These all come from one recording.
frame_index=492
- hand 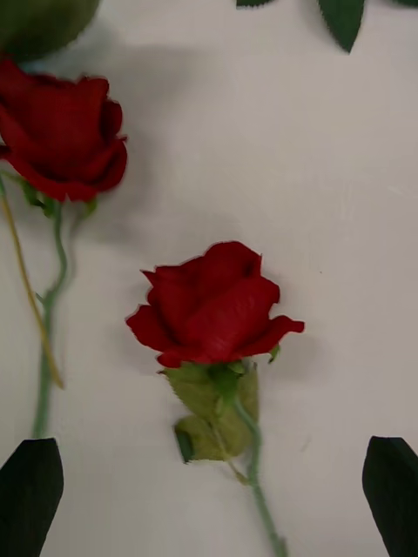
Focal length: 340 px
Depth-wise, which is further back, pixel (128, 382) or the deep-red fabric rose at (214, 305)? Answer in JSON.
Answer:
{"result": "pixel (128, 382)"}
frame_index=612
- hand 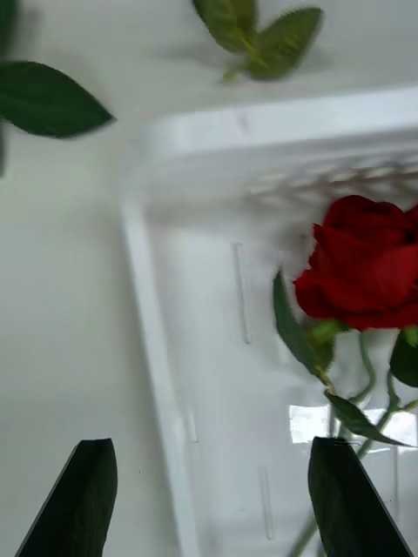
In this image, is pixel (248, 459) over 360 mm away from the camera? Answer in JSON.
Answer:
{"result": false}
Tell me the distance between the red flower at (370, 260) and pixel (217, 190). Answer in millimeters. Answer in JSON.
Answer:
{"result_mm": 112}
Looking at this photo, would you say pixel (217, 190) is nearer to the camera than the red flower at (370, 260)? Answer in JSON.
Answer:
{"result": false}
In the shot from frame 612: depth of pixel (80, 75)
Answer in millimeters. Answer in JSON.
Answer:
{"result_mm": 226}
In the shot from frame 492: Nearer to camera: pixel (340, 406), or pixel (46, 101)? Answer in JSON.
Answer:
{"result": "pixel (46, 101)"}
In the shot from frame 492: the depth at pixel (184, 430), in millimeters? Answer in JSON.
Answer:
{"result_mm": 228}
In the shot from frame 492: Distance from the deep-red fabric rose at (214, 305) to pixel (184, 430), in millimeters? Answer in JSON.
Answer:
{"result_mm": 107}
